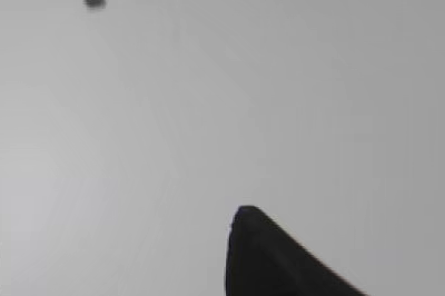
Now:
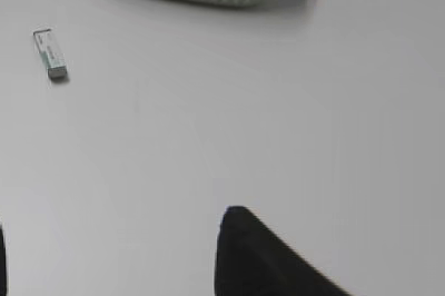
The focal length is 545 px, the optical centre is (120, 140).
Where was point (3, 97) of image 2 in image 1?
[36, 20]
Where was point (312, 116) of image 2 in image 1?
[372, 49]
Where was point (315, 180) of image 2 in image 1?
[371, 122]
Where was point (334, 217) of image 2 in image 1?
[388, 163]
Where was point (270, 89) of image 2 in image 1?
[328, 18]
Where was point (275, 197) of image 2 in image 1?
[325, 139]
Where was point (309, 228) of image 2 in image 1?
[361, 174]
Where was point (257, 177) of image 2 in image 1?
[307, 116]
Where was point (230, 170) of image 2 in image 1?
[278, 108]
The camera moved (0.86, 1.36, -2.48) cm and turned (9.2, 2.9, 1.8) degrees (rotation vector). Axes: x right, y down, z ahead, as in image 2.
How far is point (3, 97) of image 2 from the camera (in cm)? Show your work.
In image 1: (36, 20)
Lens distortion: small
With the camera's turn undone = (36, 20) rotated by (-9.2, -2.9, -1.8) degrees = (7, 112)
Shift in y = 112 − 97 = 15 px
Pixels from centre = 112 − 140 = -28 px
Depth = (focal length × move down − pixels from centre × move ahead) / shift = (545 × 1.36 − (-28) × (-2.48)) / 15 = (741.2 − 69.44) / 15 = 671.76 / 15 = 44.8 cm
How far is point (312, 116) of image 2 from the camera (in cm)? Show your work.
In image 1: (372, 49)
Lens distortion: small
With the camera's turn undone = (372, 49) rotated by (-9.2, -2.9, -1.8) degrees = (334, 131)
Shift in x = 334 − 312 = 22 px
Pixels from centre = 334 − 120 = 214 px
Depth = (focal length × move right − pixels from centre × move ahead) / shift = (545 × 0.86 − 214 × (-2.48)) / 22 = (468.7 − (-530.72)) / 22 = 999.42 / 22 = 45.4 cm
